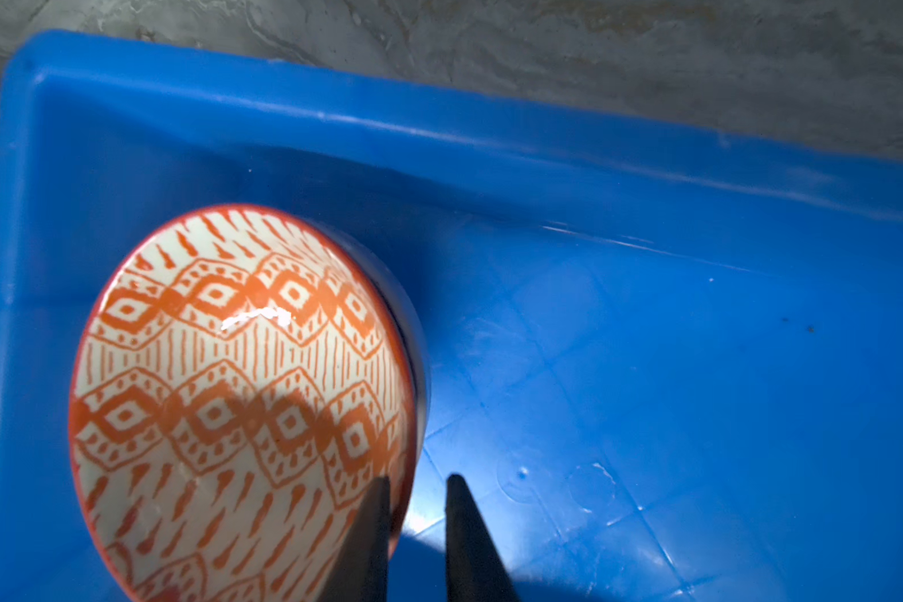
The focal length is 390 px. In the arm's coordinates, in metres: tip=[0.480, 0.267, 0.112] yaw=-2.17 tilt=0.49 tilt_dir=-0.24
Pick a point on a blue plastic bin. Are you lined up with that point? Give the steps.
Blue plastic bin: pixel (703, 309)
Spot straight below the gripper: (450, 388)
Error right in the picture: about 0.108 m
Error up in the picture: about 0.037 m
Picture right, in the arm's axes = (cos(yaw), sin(yaw)) = (cos(-2.17), sin(-2.17)) = (-0.564, -0.826)
Picture up, in the arm's axes = (-sin(yaw), cos(yaw)) = (0.826, -0.564)
Move = error right * picture right + error up * picture up = 0.108 * (-0.564, -0.826) + 0.037 * (0.826, -0.564) = (-0.030, -0.110) m
New position = tip + move = (0.480, 0.267) + (-0.030, -0.110) = (0.450, 0.157) m
Length of the move = sqrt((-0.030)^2 + (-0.110)^2) = 0.114 m
Lined up (within 0.02 m)? 0.114 >= 0.02, so no
